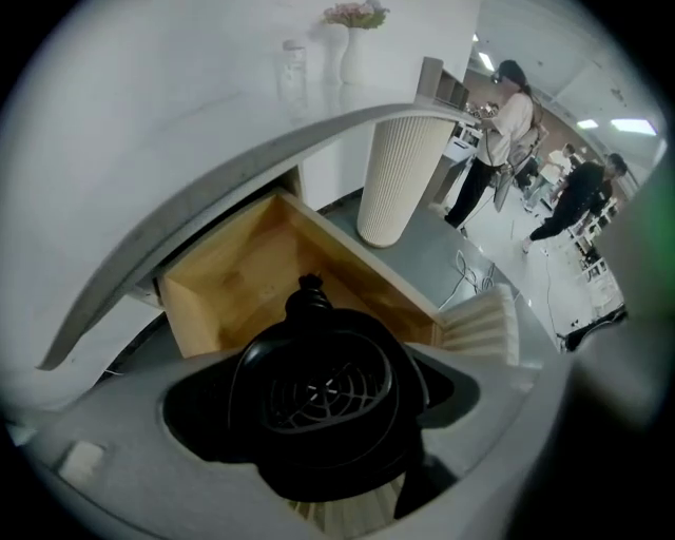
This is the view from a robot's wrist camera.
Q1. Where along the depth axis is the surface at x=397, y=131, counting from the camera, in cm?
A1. It's roughly 42.1 cm from the lens.

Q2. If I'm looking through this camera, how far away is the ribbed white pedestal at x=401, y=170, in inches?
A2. About 21.0 in from the camera.

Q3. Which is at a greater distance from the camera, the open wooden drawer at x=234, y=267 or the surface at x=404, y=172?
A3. The surface at x=404, y=172, it's more distant.

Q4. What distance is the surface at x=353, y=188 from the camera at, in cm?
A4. 107.4 cm.

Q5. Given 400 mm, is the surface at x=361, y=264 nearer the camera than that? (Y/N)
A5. Y

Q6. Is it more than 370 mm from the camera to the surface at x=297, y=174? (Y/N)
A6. N

